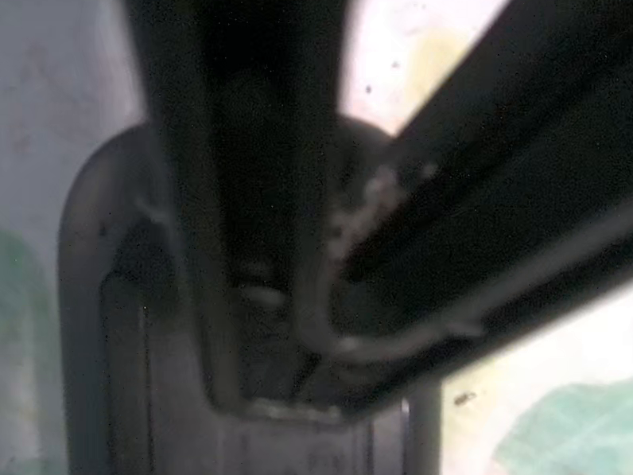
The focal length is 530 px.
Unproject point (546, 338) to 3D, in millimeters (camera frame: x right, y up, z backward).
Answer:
(40, -17, -99)

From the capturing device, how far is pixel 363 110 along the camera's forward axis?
0.09m

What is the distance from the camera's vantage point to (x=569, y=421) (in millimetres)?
101

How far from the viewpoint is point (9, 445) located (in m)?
0.09

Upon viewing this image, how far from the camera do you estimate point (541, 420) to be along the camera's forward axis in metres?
0.10

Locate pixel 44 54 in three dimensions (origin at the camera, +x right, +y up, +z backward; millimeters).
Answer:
(-46, 29, -86)

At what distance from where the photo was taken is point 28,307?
0.292 ft

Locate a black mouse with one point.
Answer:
(258,463)

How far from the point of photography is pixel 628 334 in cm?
10.0

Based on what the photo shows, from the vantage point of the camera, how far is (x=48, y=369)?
0.296 ft

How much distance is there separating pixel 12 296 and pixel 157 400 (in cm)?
3.9

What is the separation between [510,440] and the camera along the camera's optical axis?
0.10 metres
